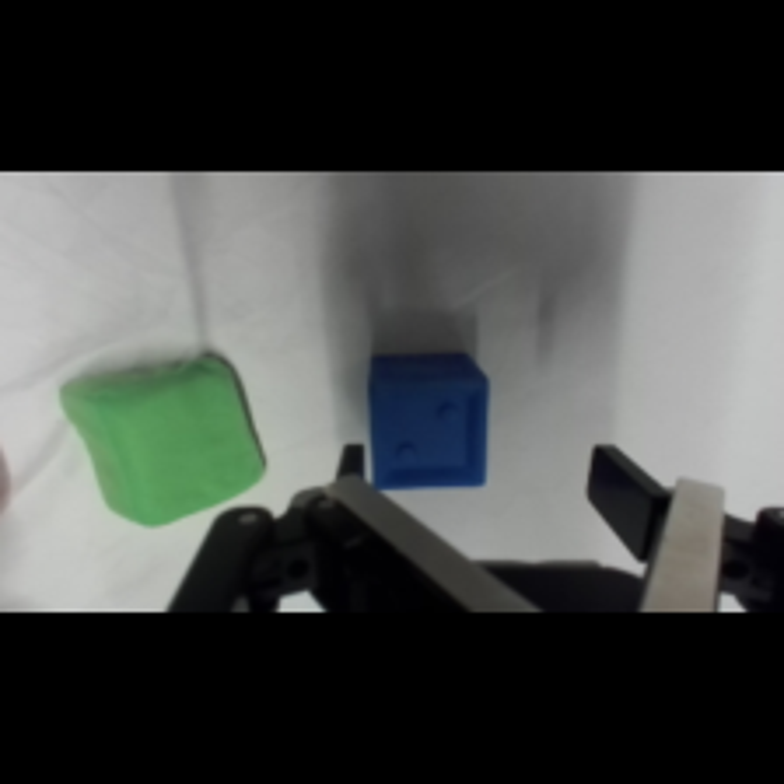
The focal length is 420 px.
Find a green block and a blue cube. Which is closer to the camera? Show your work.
Green block: pixel (166, 446), depth: about 20.8 cm
Blue cube: pixel (428, 414), depth: about 18.5 cm
Compare the depths: 18.5 < 20.8
Closer: blue cube
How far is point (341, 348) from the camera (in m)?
0.23
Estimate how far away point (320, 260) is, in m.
0.22
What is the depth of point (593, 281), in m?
0.22
